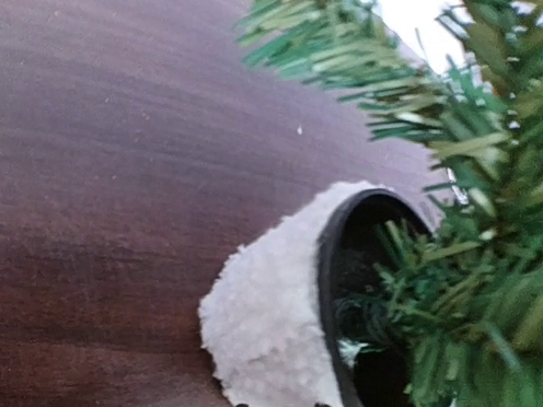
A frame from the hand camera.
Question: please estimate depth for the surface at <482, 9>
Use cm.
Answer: 6.9

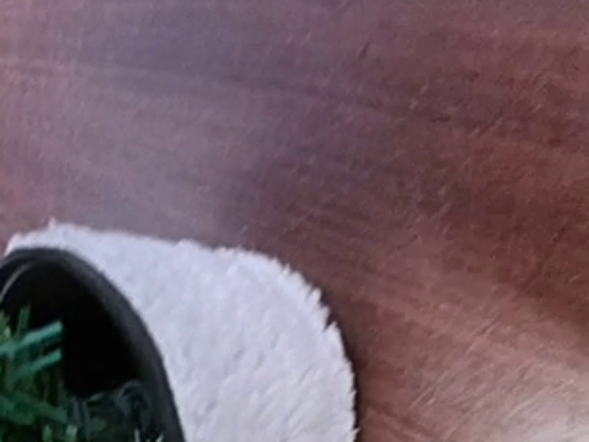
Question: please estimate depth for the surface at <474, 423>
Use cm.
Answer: 14.5

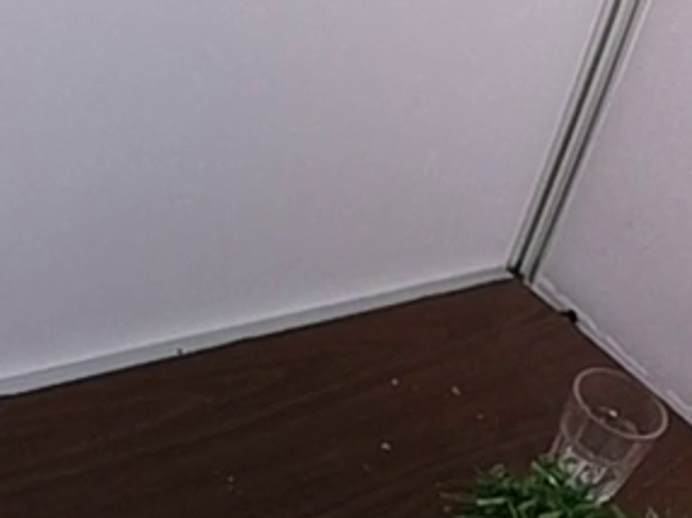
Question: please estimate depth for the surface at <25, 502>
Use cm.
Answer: 51.6

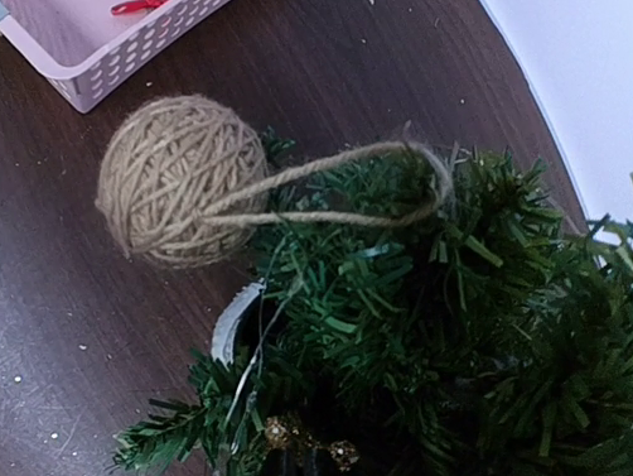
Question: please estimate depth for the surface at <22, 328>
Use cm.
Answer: 23.6

